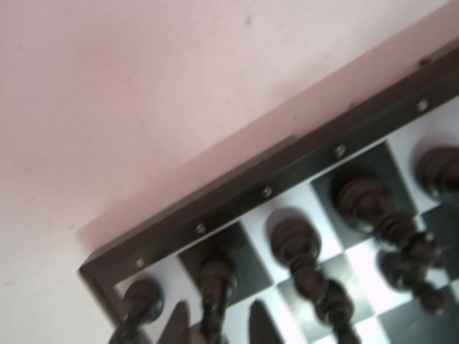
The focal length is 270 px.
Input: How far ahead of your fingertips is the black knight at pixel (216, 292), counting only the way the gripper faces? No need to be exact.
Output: 0.01 m.
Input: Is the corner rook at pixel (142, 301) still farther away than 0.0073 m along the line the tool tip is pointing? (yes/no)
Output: Yes.
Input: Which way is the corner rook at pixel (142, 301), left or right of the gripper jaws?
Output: Left.
